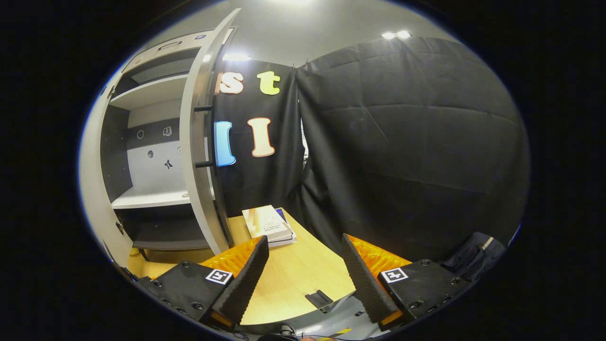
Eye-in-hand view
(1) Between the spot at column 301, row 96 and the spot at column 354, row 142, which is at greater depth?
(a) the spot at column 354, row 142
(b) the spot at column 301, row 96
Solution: b
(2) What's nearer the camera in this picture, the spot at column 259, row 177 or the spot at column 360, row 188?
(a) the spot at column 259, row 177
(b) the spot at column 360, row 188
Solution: b
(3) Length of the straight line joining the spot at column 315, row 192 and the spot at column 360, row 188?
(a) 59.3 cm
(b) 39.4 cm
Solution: b
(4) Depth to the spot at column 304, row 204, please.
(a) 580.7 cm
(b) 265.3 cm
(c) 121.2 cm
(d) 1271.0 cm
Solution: c
